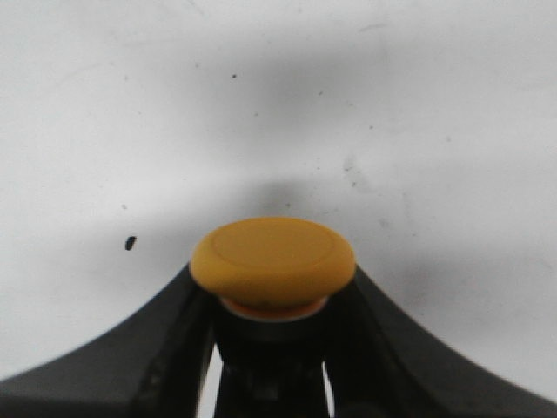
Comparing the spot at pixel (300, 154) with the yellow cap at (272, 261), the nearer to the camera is the yellow cap at (272, 261).
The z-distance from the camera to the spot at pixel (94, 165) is 15 cm.
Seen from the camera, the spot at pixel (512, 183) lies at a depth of 16 cm.
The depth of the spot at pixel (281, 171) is 16 cm.
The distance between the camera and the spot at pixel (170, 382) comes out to 7 cm.
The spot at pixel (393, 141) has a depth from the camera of 15 cm.
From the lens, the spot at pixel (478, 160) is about 16 cm away.
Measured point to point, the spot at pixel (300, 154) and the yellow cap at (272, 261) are 6 cm apart.
